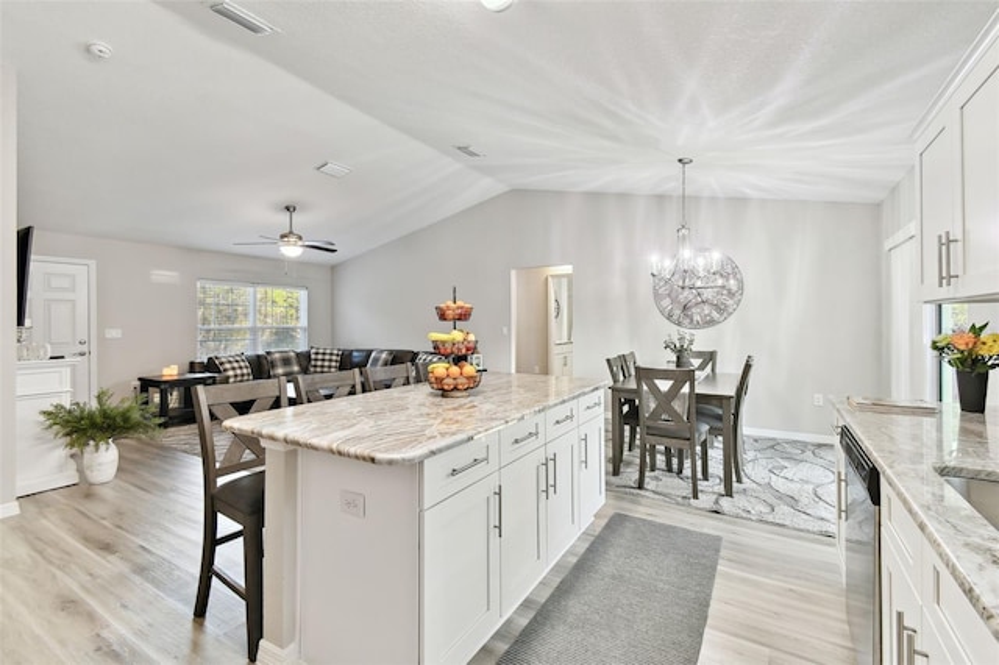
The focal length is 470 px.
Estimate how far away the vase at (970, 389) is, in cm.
193.0
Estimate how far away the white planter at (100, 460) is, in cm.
374.2
